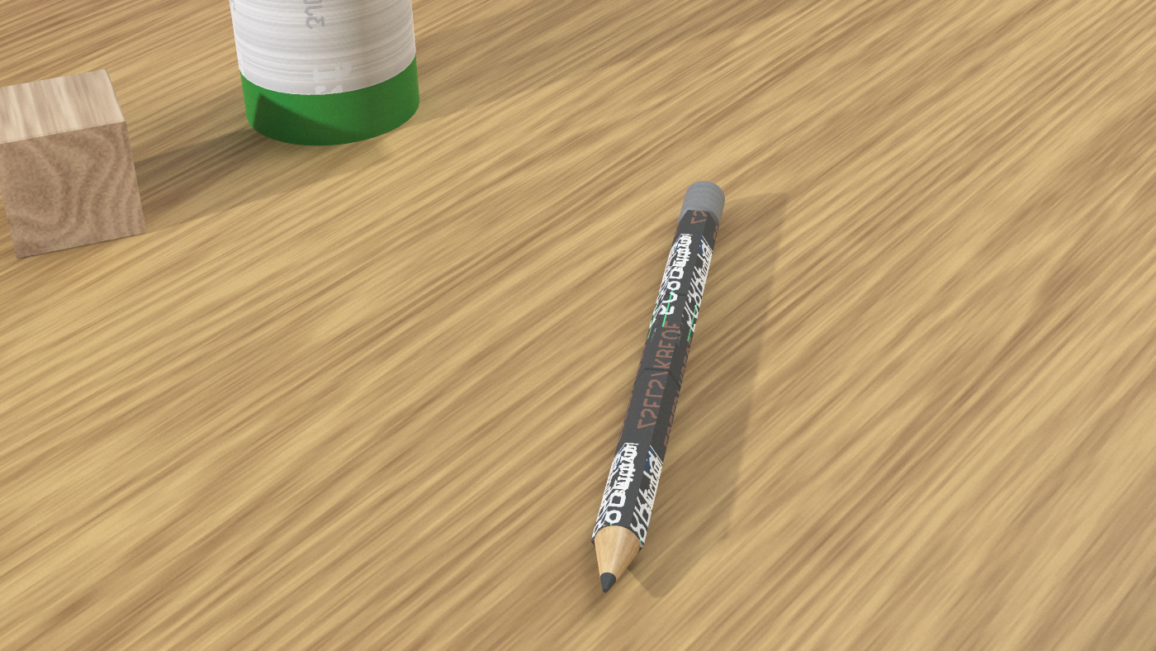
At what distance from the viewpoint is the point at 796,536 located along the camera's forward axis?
13.52 inches

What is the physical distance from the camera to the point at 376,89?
1.582ft

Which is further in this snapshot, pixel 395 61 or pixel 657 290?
pixel 395 61

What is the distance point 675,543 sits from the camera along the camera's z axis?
1.125ft

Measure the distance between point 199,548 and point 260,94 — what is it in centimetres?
17.3

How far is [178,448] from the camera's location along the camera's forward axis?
1.225ft

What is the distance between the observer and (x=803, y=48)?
1.732 ft

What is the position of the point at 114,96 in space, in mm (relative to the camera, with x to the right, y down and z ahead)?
(-113, -56, 442)

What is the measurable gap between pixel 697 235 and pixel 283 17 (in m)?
0.127

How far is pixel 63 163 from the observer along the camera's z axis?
1.415ft

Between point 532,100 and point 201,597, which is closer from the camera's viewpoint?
point 201,597

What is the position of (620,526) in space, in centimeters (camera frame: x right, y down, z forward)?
(0.8, 3.7, 33.3)

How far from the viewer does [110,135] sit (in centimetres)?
43.2

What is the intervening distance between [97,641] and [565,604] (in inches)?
3.30

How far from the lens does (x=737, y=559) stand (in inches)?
13.32

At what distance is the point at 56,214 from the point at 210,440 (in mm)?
94

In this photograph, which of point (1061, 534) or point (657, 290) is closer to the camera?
point (1061, 534)

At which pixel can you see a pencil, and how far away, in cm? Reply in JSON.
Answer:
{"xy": [656, 387], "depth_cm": 37.0}
